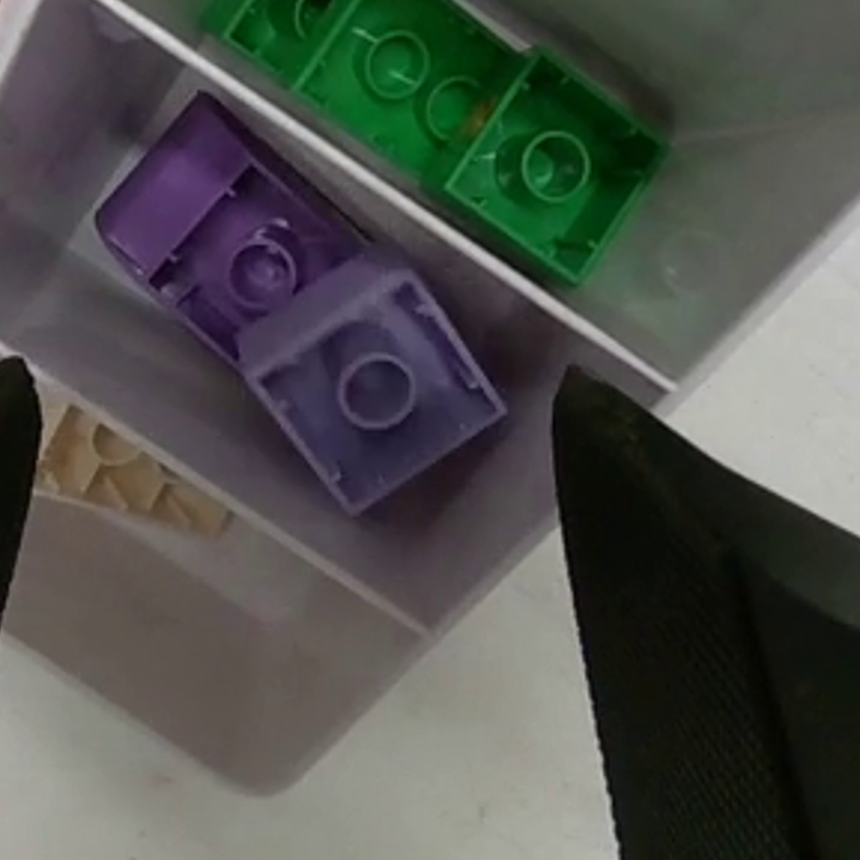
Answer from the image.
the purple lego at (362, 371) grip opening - 0.03 m
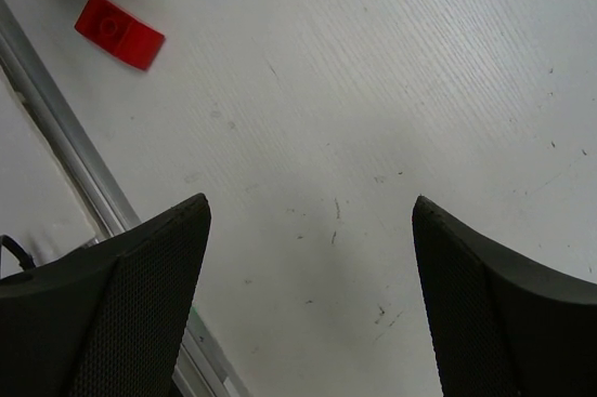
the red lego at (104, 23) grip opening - 0.03 m
